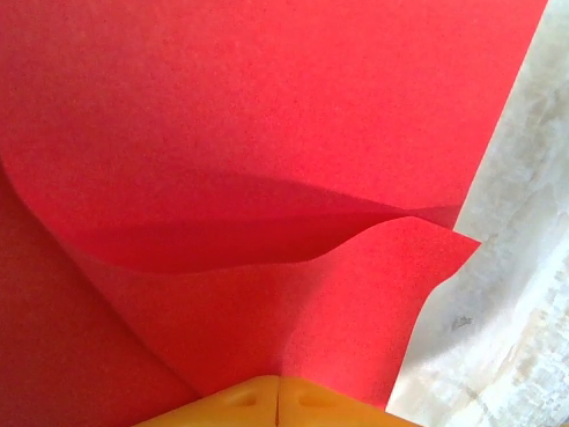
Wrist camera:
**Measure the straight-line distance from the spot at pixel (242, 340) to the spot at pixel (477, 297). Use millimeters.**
Roughly 101 millimeters

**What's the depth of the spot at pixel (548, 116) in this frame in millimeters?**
Roughly 134 millimeters

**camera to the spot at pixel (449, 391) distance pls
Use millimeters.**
Roughly 167 millimeters

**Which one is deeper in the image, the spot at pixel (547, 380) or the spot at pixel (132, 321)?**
The spot at pixel (547, 380)

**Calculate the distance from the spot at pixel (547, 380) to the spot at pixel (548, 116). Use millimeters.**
Roughly 224 millimeters

